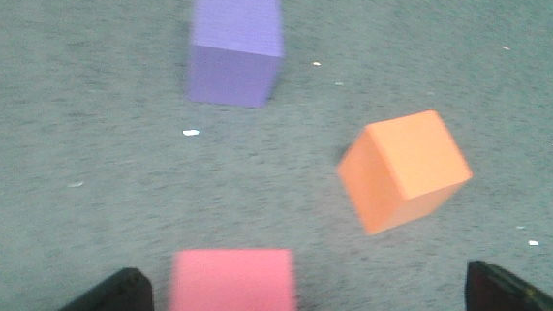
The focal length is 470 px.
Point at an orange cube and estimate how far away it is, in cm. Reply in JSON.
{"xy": [405, 166], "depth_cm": 31.3}
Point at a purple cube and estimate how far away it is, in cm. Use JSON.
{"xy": [236, 36], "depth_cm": 32.7}
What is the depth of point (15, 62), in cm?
33.6
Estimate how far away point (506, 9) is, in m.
0.55
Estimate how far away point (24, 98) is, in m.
0.33
